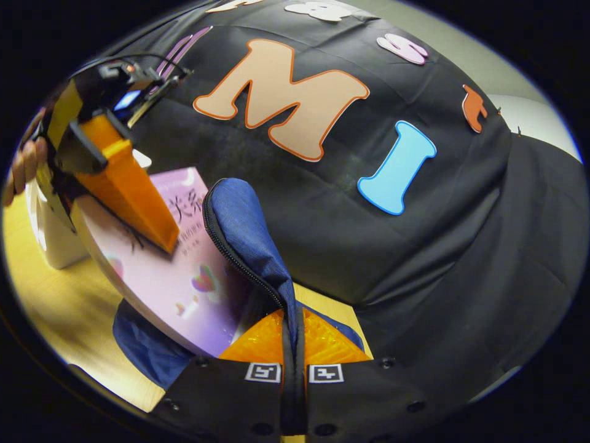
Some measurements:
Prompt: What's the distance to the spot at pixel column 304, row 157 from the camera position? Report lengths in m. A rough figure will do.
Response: 0.47 m

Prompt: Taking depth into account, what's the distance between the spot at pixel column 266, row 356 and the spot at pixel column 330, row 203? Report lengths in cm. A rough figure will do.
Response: 47 cm

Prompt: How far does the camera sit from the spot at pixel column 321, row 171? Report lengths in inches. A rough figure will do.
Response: 19 in

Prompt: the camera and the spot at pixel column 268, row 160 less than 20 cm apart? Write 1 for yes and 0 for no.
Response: 0

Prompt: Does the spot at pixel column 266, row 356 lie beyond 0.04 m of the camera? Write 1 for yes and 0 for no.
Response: 1

